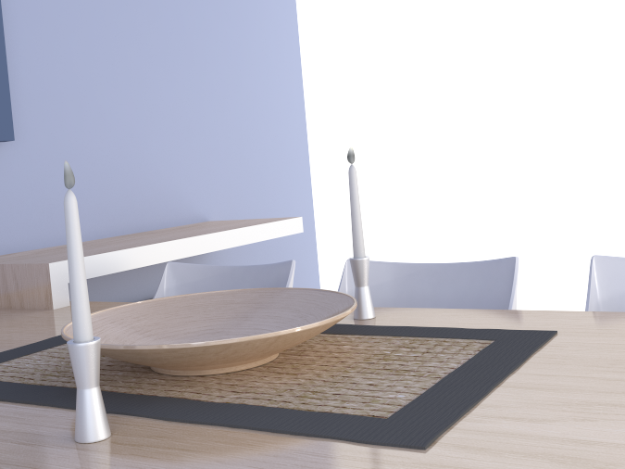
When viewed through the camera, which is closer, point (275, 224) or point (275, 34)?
point (275, 224)

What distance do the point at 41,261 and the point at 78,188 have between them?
69 centimetres

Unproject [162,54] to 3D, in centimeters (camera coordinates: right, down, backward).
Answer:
(-60, -72, -323)

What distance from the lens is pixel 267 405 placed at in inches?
43.5

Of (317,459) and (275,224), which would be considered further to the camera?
(275,224)

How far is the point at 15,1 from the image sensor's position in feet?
8.55

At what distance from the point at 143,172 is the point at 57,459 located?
2.25 metres

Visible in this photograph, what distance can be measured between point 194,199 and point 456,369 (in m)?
2.31

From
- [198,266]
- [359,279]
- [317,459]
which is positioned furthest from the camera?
[198,266]

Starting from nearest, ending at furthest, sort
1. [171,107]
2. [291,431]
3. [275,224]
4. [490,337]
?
[291,431]
[490,337]
[275,224]
[171,107]

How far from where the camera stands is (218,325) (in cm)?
153

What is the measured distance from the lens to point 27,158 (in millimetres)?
2638

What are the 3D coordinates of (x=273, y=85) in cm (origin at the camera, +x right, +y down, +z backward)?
(-19, -72, -393)

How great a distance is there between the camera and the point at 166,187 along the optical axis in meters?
3.23

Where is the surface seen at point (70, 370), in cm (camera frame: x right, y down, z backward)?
(-41, 23, -140)

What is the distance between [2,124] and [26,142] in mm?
172

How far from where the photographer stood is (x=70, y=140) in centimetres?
280

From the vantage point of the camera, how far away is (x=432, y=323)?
61.6 inches

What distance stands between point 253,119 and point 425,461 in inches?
119

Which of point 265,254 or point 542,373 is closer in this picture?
point 542,373

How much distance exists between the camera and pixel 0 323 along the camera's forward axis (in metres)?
1.98

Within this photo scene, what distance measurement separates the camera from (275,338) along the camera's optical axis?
46.6 inches

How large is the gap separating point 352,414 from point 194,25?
106 inches
